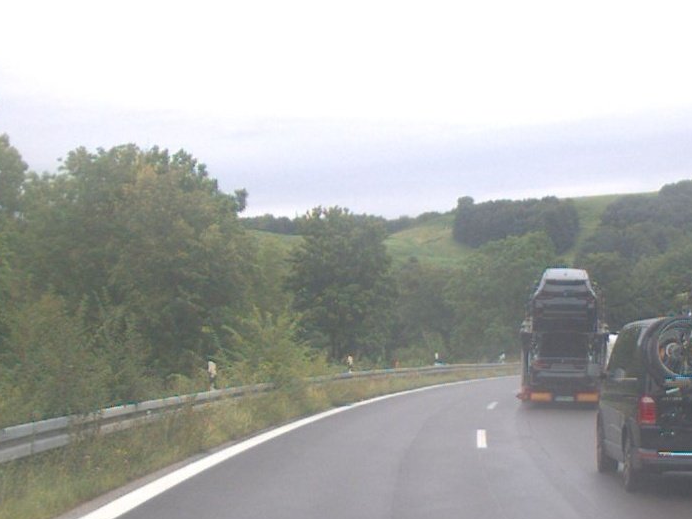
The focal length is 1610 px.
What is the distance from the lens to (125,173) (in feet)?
210

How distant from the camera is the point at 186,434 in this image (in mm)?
23260

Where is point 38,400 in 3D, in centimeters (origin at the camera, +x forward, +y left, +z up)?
(1656, 314, -138)

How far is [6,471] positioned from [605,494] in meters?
6.13

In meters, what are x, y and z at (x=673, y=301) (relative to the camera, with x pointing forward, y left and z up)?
(16.39, -3.34, -0.41)

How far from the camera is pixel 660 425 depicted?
1655 centimetres

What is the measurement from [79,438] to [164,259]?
124ft

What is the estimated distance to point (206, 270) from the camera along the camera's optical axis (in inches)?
2162

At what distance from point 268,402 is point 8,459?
55.5 feet

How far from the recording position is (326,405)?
1552 inches

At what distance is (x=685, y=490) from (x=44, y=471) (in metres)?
6.50

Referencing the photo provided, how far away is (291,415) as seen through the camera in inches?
1353

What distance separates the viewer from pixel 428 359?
79541 millimetres

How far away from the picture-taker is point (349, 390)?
45191 millimetres

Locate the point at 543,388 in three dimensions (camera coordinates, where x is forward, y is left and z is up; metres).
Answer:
(43.80, -5.40, -3.36)

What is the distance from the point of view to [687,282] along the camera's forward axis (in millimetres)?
16446

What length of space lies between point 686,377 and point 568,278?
28.0 m
